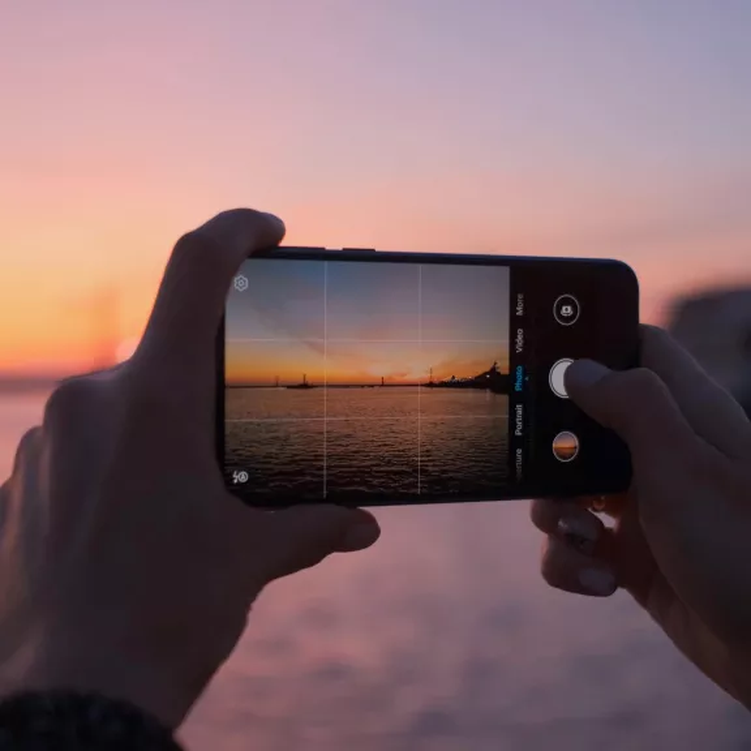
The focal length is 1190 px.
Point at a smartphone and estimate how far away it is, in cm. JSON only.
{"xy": [416, 377], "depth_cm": 42.8}
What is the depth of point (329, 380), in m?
0.413
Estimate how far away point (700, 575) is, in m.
0.404
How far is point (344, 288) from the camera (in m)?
0.417
